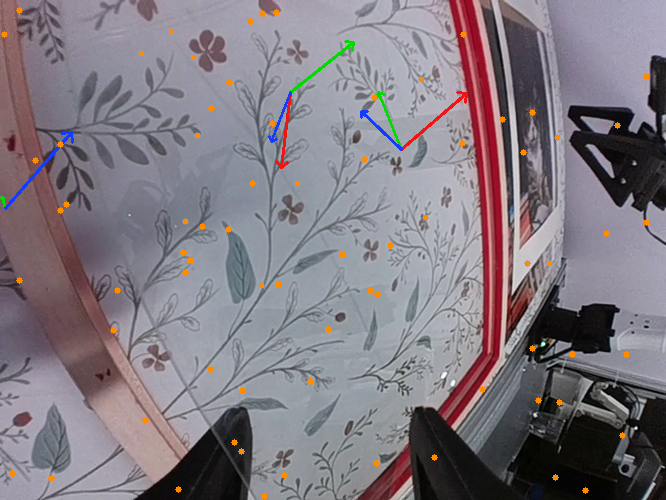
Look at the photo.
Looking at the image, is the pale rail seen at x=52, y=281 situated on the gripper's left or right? left
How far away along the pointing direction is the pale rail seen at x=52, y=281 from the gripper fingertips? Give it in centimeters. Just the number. 0.5
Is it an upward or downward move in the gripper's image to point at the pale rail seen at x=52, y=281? up
